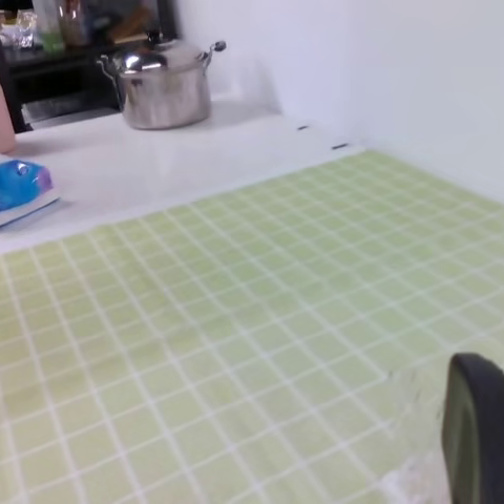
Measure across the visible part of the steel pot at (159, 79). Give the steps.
Physical size ≈ 19.0 cm
Edge pixels: (162, 42), (162, 128)
Size in pixels = 128 − 42 = 86 px
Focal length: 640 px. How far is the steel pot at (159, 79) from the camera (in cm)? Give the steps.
Distance from the camera = focal length × physical size ÷ size in pixels = 640 × 19.0 ÷ 86 = 141.4 cm
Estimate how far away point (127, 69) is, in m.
1.381
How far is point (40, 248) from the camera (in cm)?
89.2
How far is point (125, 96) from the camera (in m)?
1.422
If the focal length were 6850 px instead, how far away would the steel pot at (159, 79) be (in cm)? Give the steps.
Distance from the camera = focal length × physical size ÷ size in pixels = 6850 × 19.0 ÷ 86 = 1513.4 cm
